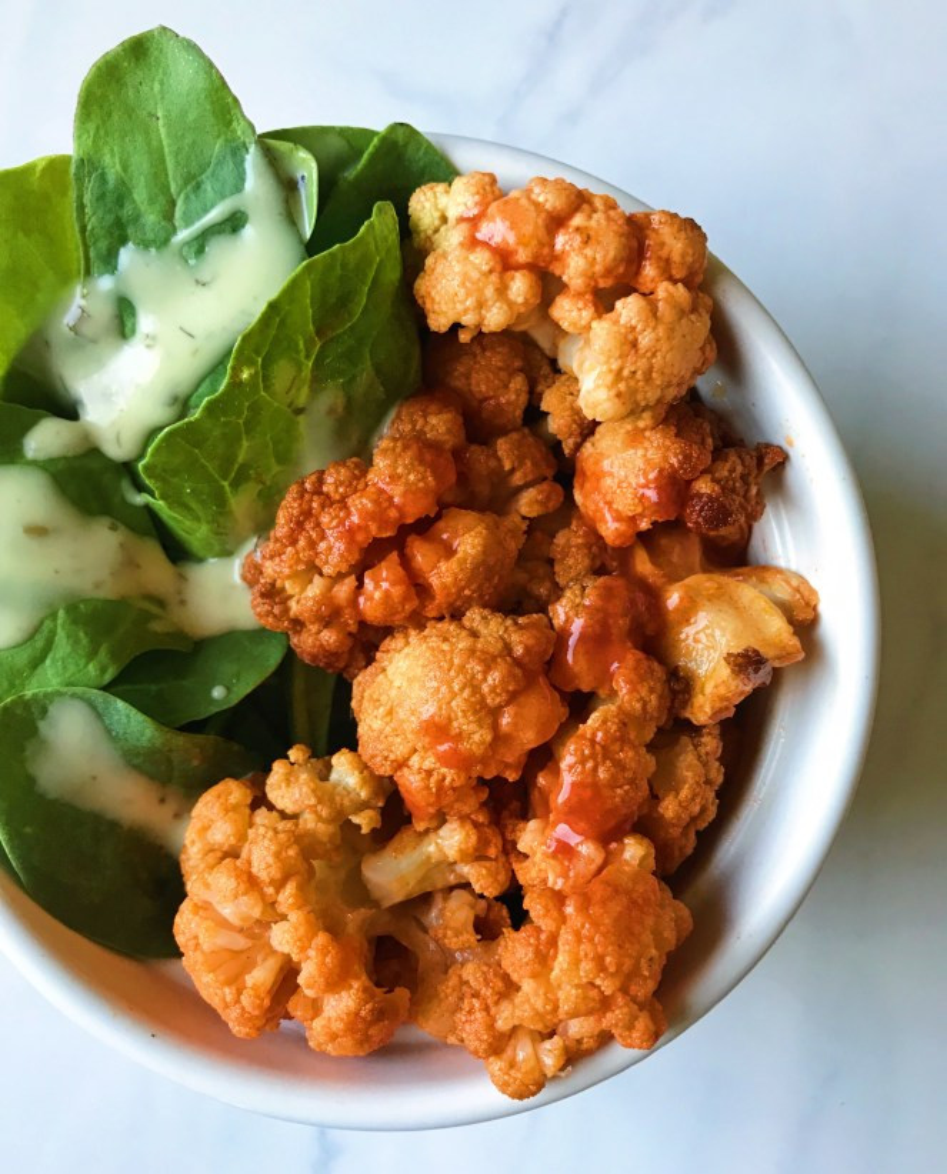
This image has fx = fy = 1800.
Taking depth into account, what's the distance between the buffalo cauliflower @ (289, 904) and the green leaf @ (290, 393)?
8.4 cm

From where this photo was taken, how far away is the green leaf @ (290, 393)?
30.0 cm

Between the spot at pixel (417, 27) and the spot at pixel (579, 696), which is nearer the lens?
the spot at pixel (579, 696)

